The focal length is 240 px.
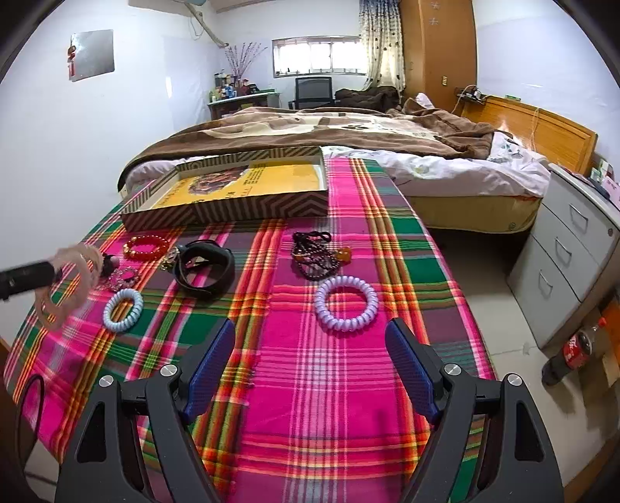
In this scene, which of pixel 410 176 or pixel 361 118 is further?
pixel 361 118

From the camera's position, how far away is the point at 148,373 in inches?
5.42

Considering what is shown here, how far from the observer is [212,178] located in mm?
433

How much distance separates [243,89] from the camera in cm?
224.0

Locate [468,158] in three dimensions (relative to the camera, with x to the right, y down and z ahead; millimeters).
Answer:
(619, -394, 706)

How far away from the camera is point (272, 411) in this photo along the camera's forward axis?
0.406 ft

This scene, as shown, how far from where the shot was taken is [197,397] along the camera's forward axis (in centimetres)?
6.5

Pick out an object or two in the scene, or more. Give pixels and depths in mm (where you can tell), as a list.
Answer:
- brown blanket (329,131): 937 mm
- pale blue spiral tie (123,304)
- cola bottle (570,352)
- lilac spiral hair tie (346,298)
- grey drawer cabinet (573,252)

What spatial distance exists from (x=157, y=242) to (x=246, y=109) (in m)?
1.900

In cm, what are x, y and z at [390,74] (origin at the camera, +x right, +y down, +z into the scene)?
(93.6, -211.4, 198.4)

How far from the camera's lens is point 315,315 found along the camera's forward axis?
181 mm

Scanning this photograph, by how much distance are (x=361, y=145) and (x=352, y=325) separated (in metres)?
0.783

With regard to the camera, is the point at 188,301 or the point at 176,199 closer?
the point at 188,301

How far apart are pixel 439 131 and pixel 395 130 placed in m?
0.386

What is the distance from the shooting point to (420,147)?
799 millimetres

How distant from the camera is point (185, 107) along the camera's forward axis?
176.0 centimetres

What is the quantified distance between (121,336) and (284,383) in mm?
159

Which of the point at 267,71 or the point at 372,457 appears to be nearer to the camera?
the point at 372,457
